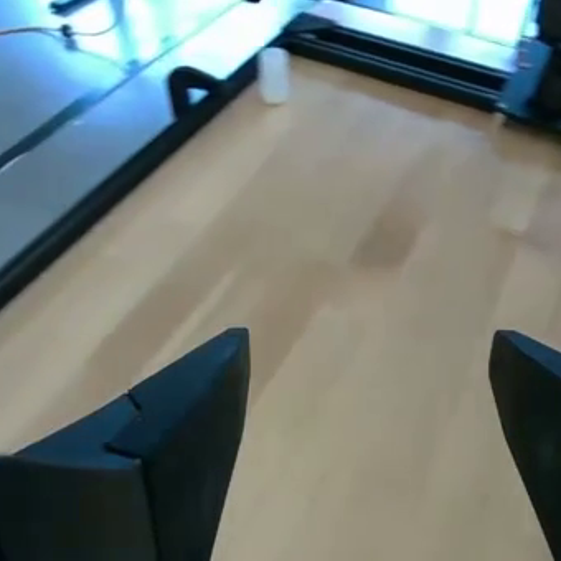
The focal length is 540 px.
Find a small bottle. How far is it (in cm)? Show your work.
Position in the image: (274, 68)
Endpoints: (273, 48), (273, 104)
Size in the image = 104 − 48 = 56 px
Real size ≈ 6.7 cm
Depth = focal length × real size ÷ size in the image = 540 × 6.7 ÷ 56 = 64.6 cm
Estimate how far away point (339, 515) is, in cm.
36.5
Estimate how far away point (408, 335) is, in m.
0.460
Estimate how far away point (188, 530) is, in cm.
7.4
